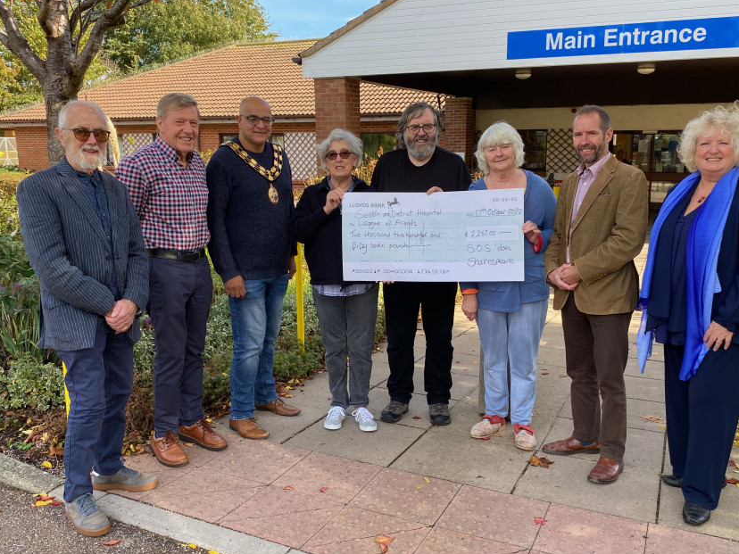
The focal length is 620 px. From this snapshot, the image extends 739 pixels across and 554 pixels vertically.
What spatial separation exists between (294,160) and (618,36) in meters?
13.0

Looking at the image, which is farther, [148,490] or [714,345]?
[148,490]

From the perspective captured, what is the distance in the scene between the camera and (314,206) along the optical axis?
4.09 m

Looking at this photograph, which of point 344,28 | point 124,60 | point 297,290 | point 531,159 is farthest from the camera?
point 124,60

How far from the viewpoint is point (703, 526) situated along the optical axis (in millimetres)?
3071

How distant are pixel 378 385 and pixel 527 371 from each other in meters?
1.60

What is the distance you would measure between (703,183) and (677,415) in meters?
1.25

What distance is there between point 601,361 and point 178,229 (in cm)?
253

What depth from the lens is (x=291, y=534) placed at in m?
3.10

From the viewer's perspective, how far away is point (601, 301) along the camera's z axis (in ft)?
11.1

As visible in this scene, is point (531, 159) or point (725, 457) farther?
point (531, 159)

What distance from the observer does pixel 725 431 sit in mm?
3043

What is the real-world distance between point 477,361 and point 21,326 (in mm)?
3826

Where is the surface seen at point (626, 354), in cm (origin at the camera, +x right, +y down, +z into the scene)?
(148, 45, 354)

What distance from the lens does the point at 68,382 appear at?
3.19 m

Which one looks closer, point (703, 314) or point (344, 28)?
point (703, 314)

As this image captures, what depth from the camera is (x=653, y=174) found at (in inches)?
689

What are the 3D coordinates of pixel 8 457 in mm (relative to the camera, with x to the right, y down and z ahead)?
(-2226, 1112, 3908)

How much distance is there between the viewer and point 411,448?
159 inches

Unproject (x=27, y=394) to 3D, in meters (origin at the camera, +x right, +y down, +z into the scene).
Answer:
(-2.42, 0.83, 4.47)

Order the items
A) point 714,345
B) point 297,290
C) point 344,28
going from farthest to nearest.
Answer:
1. point 344,28
2. point 297,290
3. point 714,345

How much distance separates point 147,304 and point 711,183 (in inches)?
121

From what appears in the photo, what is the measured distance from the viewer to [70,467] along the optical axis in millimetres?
3223
